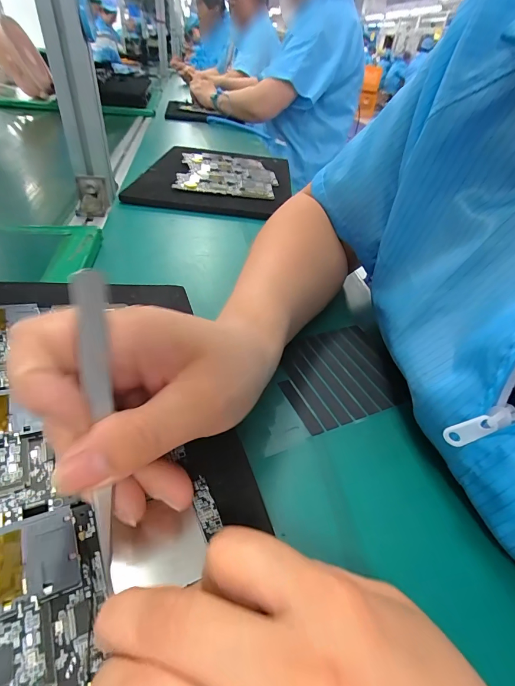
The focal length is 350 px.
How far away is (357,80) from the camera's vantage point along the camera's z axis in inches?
37.92

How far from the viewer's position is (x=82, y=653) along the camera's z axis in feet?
0.400

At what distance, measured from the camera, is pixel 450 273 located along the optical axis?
0.219 m

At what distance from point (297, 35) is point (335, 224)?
0.876 meters

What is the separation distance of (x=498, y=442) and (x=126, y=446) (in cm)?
17.1

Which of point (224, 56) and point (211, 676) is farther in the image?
point (224, 56)

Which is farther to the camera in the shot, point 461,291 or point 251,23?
point 251,23

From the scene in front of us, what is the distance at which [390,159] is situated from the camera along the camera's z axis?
256mm

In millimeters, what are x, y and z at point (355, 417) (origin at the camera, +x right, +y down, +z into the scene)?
(69, 53, 246)

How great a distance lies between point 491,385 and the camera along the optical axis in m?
0.168

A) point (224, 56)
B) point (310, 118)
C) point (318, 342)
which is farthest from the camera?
point (224, 56)

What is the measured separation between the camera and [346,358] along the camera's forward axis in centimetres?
29.5

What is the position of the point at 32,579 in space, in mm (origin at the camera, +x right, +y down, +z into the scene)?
(-84, 89, 131)

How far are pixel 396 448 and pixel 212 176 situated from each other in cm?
50.5

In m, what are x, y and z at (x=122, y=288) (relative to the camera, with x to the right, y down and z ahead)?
(-0.116, -0.047, 0.299)

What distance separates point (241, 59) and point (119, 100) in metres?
0.865

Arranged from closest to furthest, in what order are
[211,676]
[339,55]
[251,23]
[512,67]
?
[211,676] → [512,67] → [339,55] → [251,23]

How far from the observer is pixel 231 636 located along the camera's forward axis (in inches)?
3.65

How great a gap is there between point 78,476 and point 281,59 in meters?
1.088

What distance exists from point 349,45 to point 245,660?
121.7cm

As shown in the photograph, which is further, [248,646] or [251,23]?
[251,23]

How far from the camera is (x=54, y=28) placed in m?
0.361

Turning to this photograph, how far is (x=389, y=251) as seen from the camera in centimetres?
26.8
